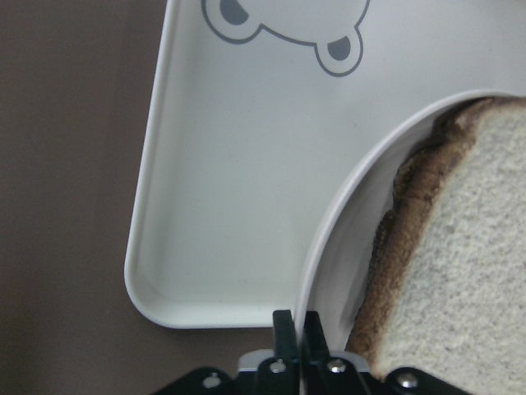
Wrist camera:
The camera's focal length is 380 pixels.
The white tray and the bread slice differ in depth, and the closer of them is the bread slice.
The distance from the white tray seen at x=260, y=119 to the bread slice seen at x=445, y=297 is 13.2 cm.
